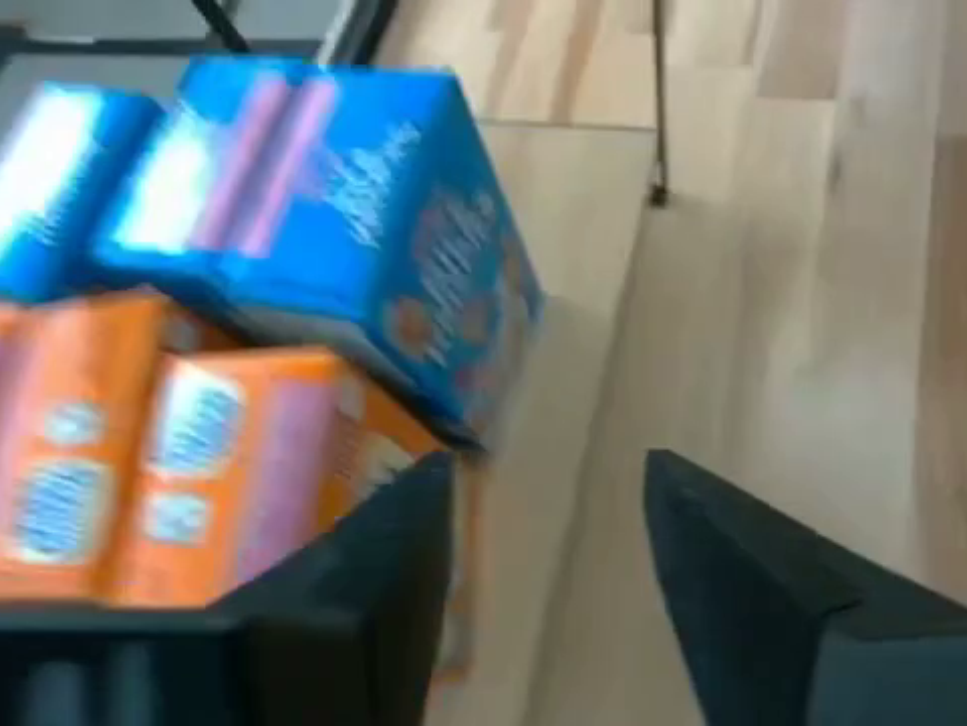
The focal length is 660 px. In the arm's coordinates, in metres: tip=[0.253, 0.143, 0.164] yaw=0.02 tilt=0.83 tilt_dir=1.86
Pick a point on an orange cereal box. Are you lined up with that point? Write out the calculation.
Orange cereal box: pixel (49, 487)
Going straight down, the gripper lands at: (653, 596)
Gap right in the image ≈ -0.115 m
Gap up in the image ≈ 0.009 m
Image right, in the arm's axes = (cos(yaw), sin(yaw)) = (cos(0.02), sin(0.02)) = (1.000, 0.020)
Image up, in the arm's axes = (-sin(yaw), cos(yaw)) = (-0.020, 1.000)
Move = gap right × image right + gap up × image up = -0.115 × (1.000, 0.020) + 0.009 × (-0.020, 1.000) = (-0.115, 0.007) m
Target = tip + move = (0.253, 0.143) + (-0.115, 0.007) = (0.138, 0.150) m
Distance to move = √((-0.115)² + 0.007²) = 0.115 m
Lined up (within 0.02 m)? 0.115 ≥ 0.02, so no
